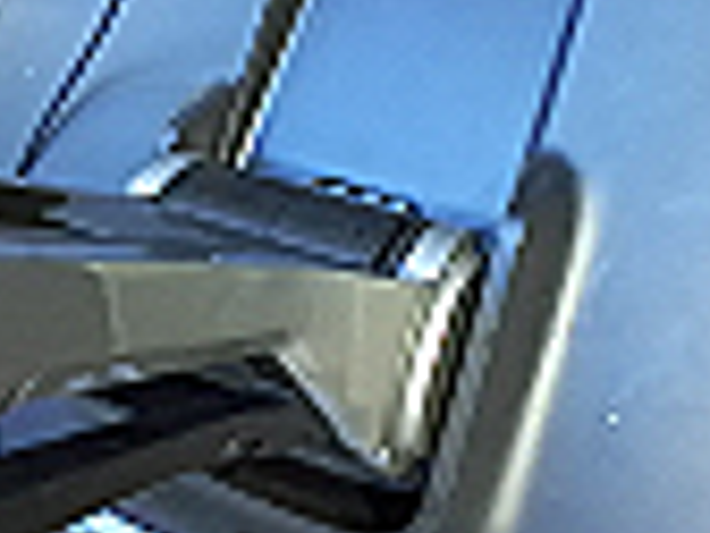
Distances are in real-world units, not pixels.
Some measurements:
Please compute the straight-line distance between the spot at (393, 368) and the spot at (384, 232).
About 6.5 cm

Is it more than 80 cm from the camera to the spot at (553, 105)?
No

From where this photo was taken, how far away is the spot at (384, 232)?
About 34.4 cm

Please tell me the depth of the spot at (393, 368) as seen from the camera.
About 31.9 cm

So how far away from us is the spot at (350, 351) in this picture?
About 28.6 cm

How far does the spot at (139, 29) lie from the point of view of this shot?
About 49.8 cm

